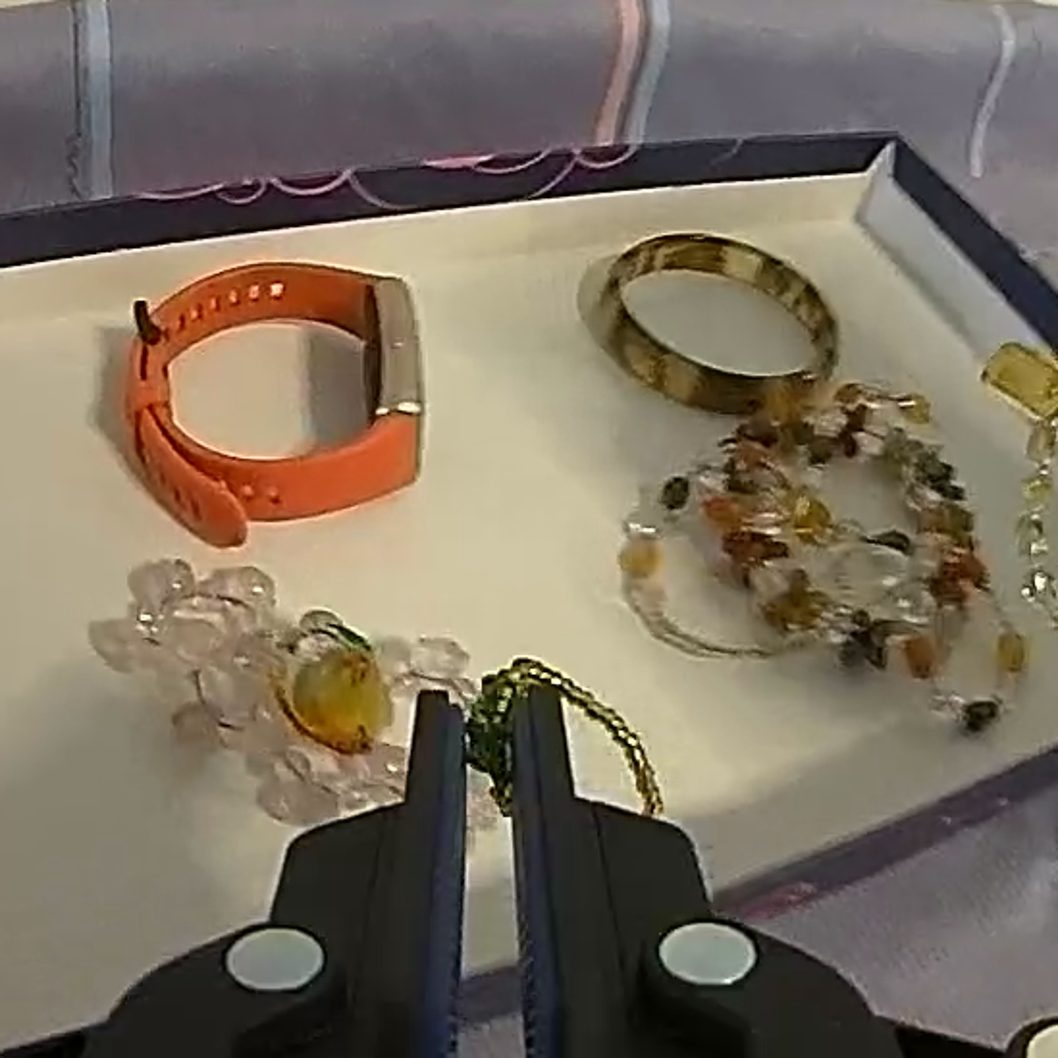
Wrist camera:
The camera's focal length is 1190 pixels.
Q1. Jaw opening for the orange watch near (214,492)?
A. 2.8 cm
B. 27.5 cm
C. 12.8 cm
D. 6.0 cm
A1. D. 6.0 cm

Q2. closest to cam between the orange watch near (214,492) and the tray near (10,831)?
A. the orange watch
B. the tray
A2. B. the tray

